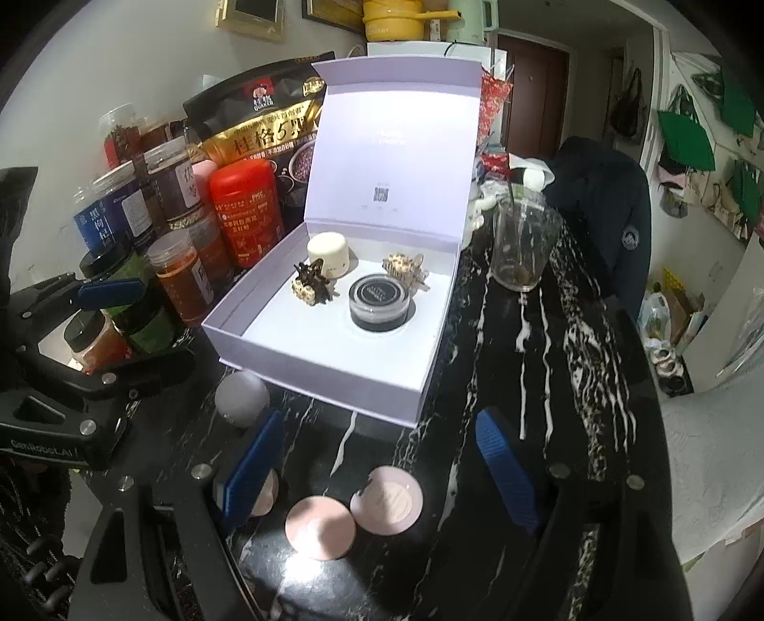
1. In a pixel editor, which arrow, right or left, would you hold to drag a marker placed on the black-lidded jar at (377, 302) over to the red canister?
left
2. Suppose the red canister gets nudged to the right in the picture; would it end up more centred?
yes
3. In a nearest-first ordering of the grey round compact and the red canister by distance from the camera, would placing the red canister second be wrong or correct?
correct
